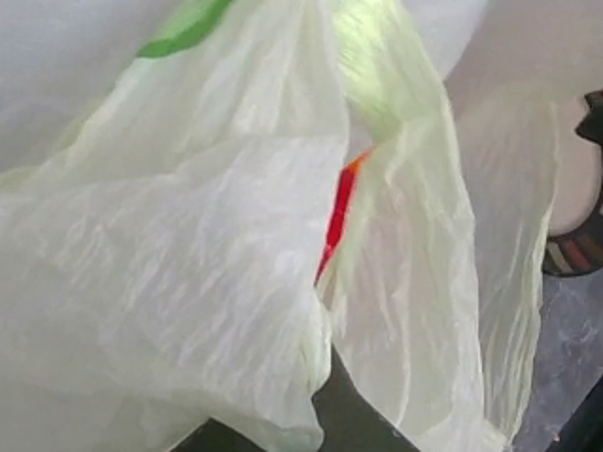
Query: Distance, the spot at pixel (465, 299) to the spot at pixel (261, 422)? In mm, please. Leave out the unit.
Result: 85
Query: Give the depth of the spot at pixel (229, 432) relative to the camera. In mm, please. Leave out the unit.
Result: 94
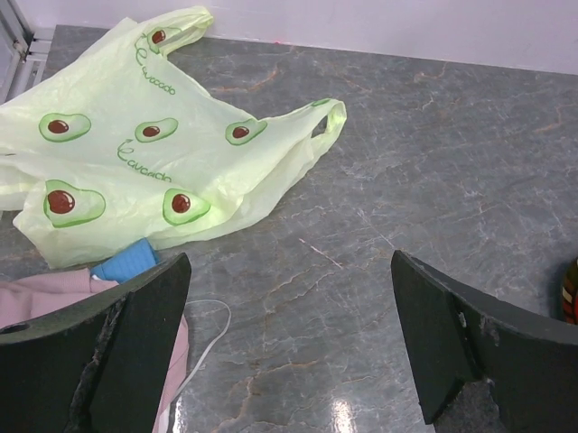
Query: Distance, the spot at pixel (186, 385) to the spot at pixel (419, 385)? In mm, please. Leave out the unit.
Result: 311
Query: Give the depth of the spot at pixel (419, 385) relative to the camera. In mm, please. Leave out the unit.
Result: 118
